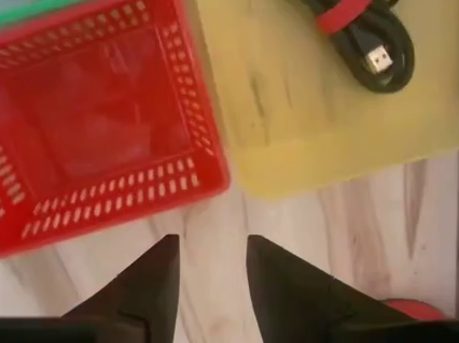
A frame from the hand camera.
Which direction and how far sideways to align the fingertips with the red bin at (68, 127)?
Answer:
Maybe 8.8 centimetres left.
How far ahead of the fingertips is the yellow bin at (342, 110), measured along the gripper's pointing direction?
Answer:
Approx. 15.1 centimetres.
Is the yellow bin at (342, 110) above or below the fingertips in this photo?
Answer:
The yellow bin at (342, 110) appears above the fingertips in the photo.
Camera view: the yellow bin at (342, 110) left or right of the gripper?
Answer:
Right for the yellow bin at (342, 110).
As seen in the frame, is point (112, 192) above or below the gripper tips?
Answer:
Point (112, 192) appears above the gripper tips in the frame.
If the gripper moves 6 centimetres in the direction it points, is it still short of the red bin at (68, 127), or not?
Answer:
yes
